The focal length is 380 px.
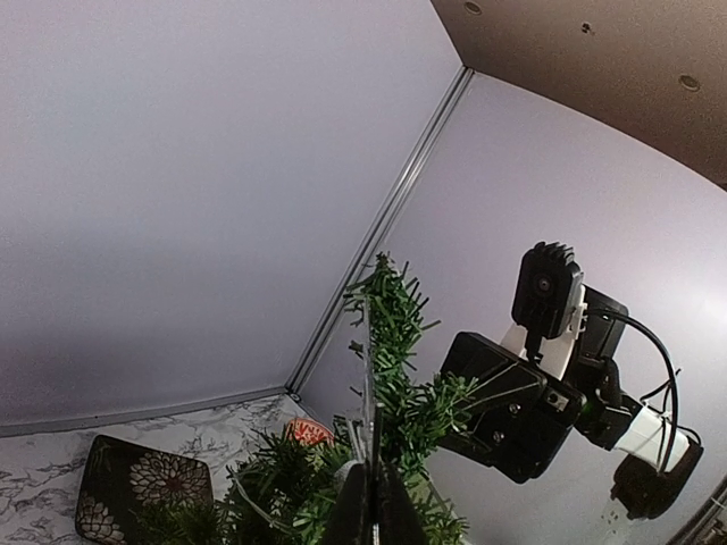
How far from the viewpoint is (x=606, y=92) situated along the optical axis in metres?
1.836

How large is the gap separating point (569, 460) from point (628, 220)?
1.694 ft

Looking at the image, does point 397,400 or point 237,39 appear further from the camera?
point 237,39

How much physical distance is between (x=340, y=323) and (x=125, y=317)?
0.553 meters

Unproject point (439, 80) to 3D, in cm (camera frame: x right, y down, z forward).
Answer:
(16.0, -46.7, 80.5)

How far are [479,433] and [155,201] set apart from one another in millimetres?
475

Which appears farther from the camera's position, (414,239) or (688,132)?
(688,132)

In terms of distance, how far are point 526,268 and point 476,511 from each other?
0.779 metres

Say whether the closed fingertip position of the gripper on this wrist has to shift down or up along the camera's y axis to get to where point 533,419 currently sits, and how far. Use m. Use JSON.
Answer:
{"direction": "down", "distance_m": 0.034}

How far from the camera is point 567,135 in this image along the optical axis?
2.410ft

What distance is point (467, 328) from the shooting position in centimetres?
81.4

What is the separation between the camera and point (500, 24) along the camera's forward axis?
1.870 metres

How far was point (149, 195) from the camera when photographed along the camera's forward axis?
444 millimetres

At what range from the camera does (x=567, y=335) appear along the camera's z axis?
225 millimetres

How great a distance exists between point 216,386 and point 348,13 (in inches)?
29.94

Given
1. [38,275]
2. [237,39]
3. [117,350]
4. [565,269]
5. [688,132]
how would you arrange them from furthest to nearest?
[688,132], [117,350], [237,39], [38,275], [565,269]

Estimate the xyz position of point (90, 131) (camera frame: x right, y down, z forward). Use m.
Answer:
(-0.322, -0.171, 0.336)

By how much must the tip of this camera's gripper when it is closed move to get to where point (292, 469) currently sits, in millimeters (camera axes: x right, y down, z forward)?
(-39, 39, 75)

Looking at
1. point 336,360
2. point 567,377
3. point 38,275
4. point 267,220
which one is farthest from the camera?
point 336,360

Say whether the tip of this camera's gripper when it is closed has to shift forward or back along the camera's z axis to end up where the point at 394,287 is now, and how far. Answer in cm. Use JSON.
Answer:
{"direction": "forward", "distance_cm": 8.2}

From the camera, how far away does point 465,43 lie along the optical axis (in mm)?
2250

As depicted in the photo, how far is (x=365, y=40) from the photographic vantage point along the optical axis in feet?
1.897

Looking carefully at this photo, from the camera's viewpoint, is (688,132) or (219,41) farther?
(688,132)

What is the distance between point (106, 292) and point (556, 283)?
1.776ft

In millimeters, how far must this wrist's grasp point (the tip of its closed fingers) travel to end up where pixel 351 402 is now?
872

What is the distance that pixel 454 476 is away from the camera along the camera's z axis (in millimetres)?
785

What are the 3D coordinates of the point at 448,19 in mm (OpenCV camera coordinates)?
(511, -1717, 2098)
